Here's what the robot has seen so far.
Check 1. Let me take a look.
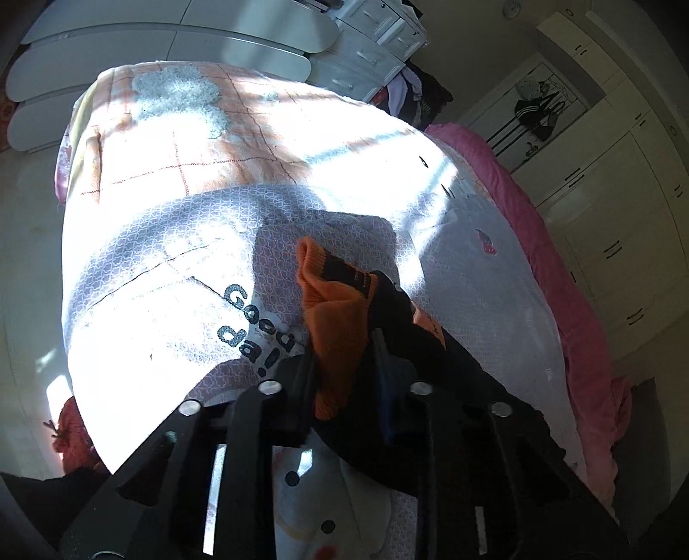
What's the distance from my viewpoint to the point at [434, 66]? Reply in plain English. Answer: It's 1.613 metres away.
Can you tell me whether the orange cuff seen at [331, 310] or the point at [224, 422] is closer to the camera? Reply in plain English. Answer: It's the point at [224, 422].
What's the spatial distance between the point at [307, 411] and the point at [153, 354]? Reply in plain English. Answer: Somewhere around 0.071 metres.
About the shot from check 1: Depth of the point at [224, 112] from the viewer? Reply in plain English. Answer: Maybe 0.188 metres.
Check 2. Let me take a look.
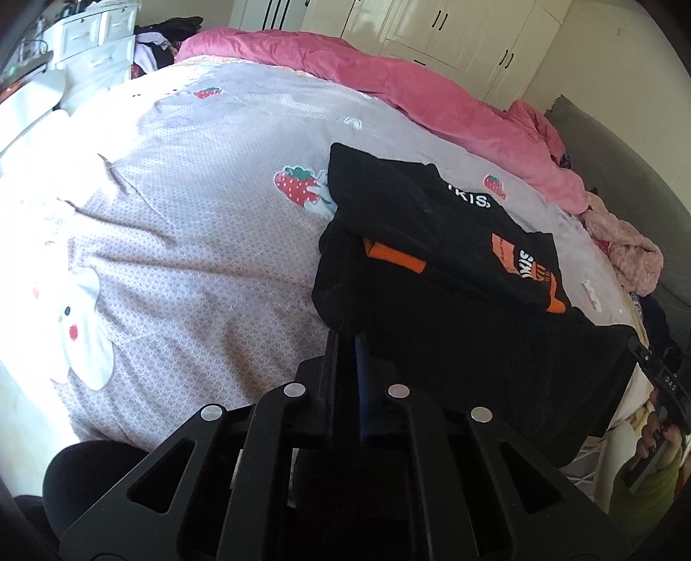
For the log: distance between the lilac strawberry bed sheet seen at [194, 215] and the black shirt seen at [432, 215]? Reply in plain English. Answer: I'd say 0.229 metres.
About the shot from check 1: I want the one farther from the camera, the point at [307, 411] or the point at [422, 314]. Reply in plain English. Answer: I'd go with the point at [422, 314].
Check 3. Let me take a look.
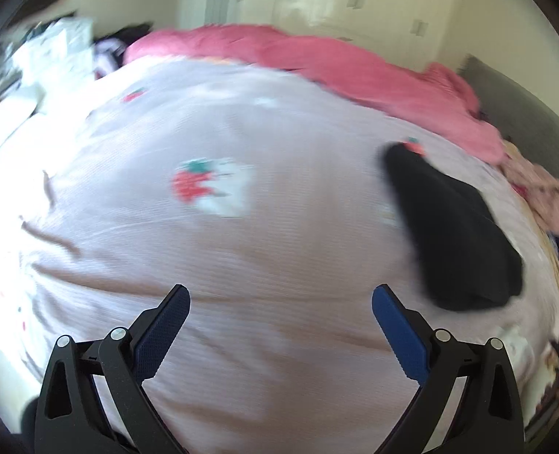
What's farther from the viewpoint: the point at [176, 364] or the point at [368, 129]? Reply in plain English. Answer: That would be the point at [368, 129].
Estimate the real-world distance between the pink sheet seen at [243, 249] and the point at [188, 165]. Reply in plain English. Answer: Roughly 0.123 metres in a straight line.
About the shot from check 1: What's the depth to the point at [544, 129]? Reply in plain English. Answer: Roughly 2.035 metres from the viewpoint.
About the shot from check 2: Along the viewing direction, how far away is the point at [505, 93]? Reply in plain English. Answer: I'd say 1.977 metres.
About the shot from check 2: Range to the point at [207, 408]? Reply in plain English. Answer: Maybe 0.067 metres.
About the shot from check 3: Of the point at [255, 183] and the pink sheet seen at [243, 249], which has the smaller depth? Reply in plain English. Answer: It's the pink sheet seen at [243, 249].
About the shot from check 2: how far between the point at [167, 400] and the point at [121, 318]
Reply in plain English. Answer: It comes to 0.064 metres.
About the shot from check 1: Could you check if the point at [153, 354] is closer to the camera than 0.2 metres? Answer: yes
